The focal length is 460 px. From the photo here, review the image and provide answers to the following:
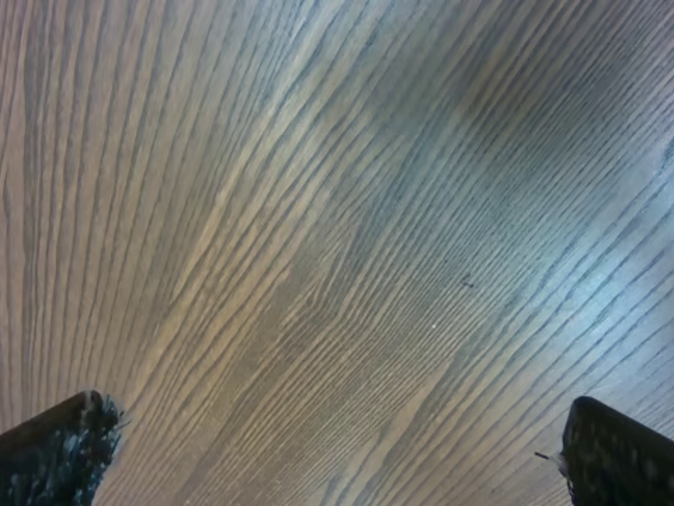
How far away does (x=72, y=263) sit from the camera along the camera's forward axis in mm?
299

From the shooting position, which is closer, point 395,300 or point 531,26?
point 531,26

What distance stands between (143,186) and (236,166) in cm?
6.0

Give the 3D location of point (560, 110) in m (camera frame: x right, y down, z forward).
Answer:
(0.100, -0.064, 0.201)

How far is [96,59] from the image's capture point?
0.766 feet

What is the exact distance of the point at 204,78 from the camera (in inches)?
8.93

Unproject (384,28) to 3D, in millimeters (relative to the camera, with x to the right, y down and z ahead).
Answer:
(21, -99, 200)

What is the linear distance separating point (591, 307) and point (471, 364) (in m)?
0.075

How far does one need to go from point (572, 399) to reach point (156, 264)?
0.267 m

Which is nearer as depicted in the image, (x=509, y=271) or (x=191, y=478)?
(x=509, y=271)

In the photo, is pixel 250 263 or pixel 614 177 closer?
pixel 614 177

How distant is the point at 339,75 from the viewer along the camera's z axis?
8.39 inches

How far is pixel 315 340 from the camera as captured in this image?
11.34 inches

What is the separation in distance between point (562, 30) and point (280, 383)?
0.842 ft

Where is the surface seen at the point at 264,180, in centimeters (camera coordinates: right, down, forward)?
(-3.9, -3.9, 24.5)

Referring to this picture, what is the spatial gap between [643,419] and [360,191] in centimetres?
21.8

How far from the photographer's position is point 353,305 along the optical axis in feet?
0.887

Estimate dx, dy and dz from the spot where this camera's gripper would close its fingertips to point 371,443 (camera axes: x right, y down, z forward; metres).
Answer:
(0.023, 0.099, 0.225)

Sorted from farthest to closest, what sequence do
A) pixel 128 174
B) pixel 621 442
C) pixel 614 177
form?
pixel 128 174, pixel 614 177, pixel 621 442

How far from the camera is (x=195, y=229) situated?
268 millimetres

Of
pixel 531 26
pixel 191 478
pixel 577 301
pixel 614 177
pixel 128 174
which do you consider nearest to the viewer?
pixel 531 26

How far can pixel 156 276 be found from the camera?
290 millimetres

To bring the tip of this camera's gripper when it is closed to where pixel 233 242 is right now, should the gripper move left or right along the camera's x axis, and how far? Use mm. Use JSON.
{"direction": "left", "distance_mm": 62}

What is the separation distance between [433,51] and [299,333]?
0.178 meters

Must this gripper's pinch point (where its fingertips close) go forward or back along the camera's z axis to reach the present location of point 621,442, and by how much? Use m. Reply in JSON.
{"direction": "back", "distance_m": 0.019}

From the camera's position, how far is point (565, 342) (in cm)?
25.3

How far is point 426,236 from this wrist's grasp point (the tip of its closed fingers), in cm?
15.9
